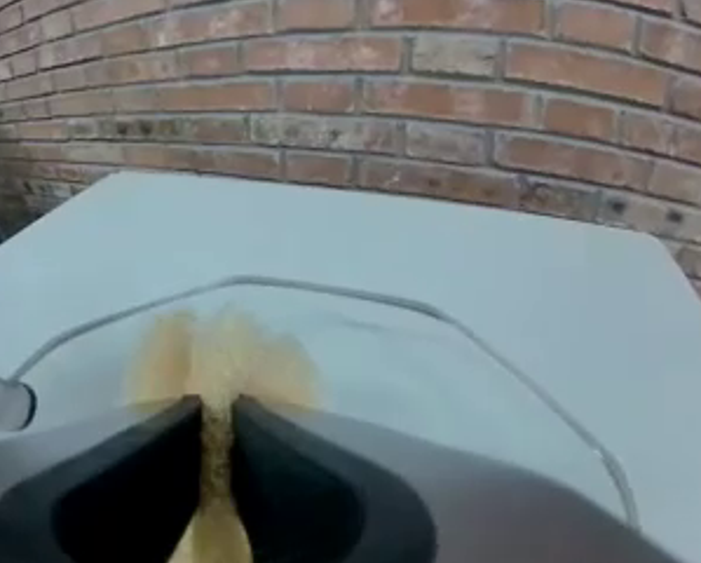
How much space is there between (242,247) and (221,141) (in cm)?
31.0

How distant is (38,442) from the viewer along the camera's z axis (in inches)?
2.29

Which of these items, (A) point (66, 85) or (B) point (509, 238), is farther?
(A) point (66, 85)

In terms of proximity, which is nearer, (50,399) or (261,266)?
(50,399)

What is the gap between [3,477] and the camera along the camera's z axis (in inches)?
1.70

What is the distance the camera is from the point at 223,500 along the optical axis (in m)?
0.107

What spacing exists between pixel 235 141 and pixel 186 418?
0.566m

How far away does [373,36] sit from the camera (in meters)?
0.431

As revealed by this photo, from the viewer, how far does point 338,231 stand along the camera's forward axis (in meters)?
0.403

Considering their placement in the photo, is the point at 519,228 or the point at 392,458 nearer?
the point at 392,458

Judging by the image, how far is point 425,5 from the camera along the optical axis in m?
0.400

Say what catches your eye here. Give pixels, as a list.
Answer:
- yellow sponge (212, 357)

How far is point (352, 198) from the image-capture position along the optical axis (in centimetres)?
46.0

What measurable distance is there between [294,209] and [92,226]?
269mm

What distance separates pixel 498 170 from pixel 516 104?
3.81 inches

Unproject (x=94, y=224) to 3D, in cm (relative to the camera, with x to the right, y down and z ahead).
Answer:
(-32.8, -7.0, 37.6)

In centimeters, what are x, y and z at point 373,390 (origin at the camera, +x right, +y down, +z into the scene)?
(1.8, 7.6, 25.7)

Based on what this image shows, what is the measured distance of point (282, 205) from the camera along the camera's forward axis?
0.438 meters
